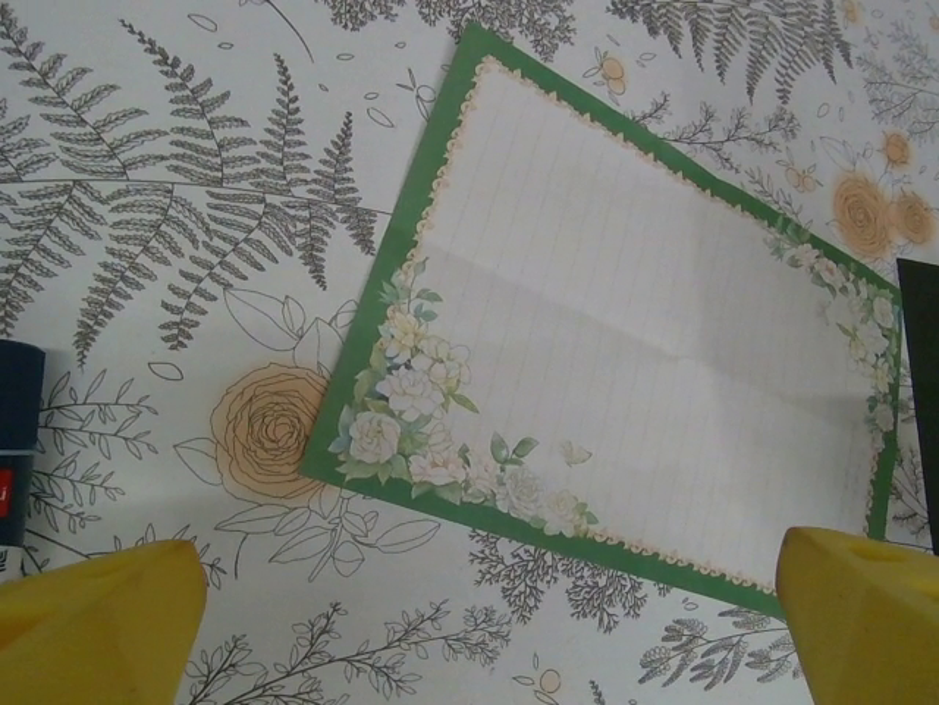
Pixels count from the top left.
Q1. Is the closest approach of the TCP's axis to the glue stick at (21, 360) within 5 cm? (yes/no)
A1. No.

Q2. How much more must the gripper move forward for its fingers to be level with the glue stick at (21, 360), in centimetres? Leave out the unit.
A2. 4.8

